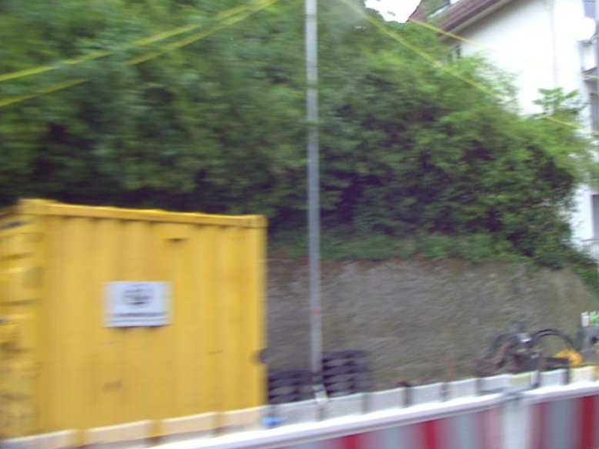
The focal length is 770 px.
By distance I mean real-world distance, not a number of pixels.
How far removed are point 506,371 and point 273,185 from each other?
454 centimetres

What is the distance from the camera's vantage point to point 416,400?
9.86m

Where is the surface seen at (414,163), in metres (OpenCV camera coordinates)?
(1.93, -0.96, 12.86)

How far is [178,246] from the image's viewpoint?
7.51 meters

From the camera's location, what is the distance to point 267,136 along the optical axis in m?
11.0

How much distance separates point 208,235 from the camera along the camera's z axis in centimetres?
772

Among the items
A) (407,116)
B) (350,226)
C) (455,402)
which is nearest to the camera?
(455,402)

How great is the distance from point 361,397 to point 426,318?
2298 mm

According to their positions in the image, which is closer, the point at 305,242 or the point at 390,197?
the point at 305,242

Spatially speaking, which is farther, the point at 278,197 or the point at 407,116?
the point at 407,116

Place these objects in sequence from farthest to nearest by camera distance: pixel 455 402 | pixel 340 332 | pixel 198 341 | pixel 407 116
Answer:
1. pixel 407 116
2. pixel 340 332
3. pixel 455 402
4. pixel 198 341

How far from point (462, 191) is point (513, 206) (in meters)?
1.07

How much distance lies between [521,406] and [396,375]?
273 centimetres

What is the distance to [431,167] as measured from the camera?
1332cm

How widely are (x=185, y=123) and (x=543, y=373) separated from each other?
6032 millimetres

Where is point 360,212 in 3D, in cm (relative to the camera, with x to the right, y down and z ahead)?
(102, -19, 1291)

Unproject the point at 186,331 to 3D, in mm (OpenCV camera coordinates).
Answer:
(-1101, 1014, 7479)

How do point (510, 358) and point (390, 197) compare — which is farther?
point (390, 197)

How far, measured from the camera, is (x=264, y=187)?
11.3 meters

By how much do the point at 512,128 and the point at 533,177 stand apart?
48.2 inches

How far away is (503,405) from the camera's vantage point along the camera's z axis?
9.57 meters

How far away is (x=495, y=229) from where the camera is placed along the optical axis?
14300 mm

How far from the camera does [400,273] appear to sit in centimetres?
1261
